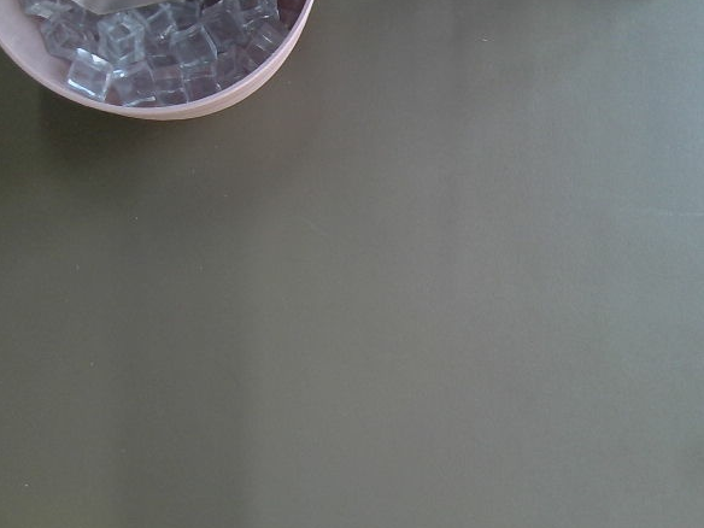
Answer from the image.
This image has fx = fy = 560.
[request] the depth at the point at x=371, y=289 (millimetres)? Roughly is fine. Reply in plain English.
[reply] Relative to the camera, the point at x=371, y=289 sits at a depth of 408 millimetres.
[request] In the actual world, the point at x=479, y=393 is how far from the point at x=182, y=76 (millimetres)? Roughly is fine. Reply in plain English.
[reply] The point at x=479, y=393 and the point at x=182, y=76 are 298 millimetres apart.
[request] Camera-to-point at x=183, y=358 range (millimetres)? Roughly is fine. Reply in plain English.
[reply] Measured from the camera, the point at x=183, y=358 is 402 millimetres away.
